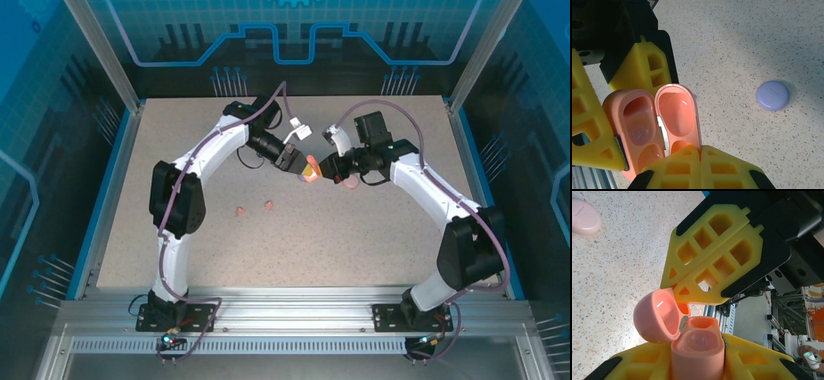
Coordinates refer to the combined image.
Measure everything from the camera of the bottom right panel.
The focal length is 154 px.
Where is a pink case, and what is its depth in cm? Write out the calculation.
Position in the image: (584, 216)
Opposite edges: (586, 202), (586, 235)
Size in the image = 235 − 202 = 33 px
Real size ≈ 4.6 cm
Distance = focal length × real size / size in the image = 154 × 4.6 / 33 = 21.5 cm
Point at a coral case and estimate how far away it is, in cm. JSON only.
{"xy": [698, 349], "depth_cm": 6.1}
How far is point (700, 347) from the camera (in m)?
0.062
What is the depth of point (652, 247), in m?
0.319
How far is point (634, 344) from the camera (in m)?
0.255
